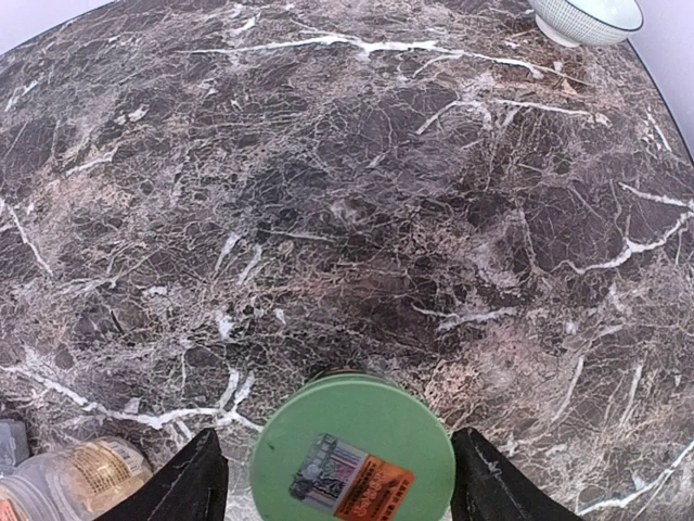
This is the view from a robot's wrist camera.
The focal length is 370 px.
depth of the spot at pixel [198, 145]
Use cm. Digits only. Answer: 21.7
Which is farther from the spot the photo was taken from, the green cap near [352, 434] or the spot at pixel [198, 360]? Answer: spot at pixel [198, 360]
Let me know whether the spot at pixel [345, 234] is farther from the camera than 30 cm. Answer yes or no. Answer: no
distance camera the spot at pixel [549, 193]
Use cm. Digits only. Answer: 20.8
